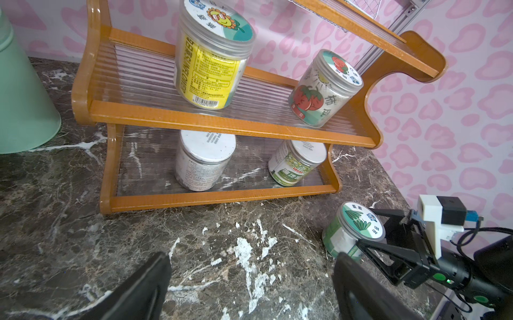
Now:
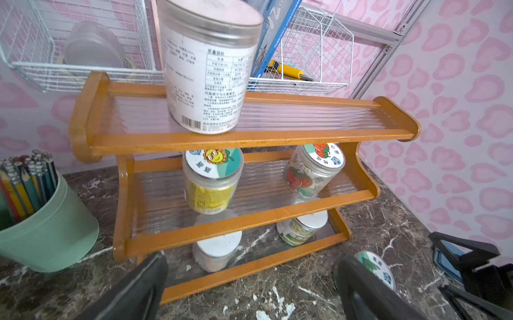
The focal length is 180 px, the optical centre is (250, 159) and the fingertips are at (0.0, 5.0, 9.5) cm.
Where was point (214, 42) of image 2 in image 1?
out of view
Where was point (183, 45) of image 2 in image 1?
out of view
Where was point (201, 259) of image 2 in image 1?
[185, 167]
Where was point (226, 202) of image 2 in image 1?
[225, 97]
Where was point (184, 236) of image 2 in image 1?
[169, 117]
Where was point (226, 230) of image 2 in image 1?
[221, 126]
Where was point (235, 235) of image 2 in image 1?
[228, 145]
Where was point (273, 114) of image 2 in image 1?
out of view
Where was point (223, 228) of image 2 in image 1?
[218, 124]
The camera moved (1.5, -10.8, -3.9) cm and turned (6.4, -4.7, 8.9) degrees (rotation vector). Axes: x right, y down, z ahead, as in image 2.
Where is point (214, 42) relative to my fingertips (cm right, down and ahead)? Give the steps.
Same point in image 1: out of view, so can't triangulate
Estimated depth ~ 12.9 cm
Right of the camera ~ -2.6 cm
Down from the camera ~ -7.9 cm
From the fingertips = (right, down, depth) - fingertips = (-2.6, -7.9, 12.9) - (0.0, 5.0, 9.5) = (-2.6, -12.9, 3.4) cm
Is that point where the fingertips would close? no
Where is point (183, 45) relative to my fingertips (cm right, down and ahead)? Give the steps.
Same point in image 1: out of view, so can't triangulate
Estimated depth ~ 13.2 cm
Right of the camera ~ -4.9 cm
Down from the camera ~ -7.9 cm
From the fingertips = (right, down, depth) - fingertips = (-4.9, -7.9, 13.2) - (0.0, 5.0, 9.5) = (-4.9, -12.9, 3.7) cm
Is that point where the fingertips would close? no
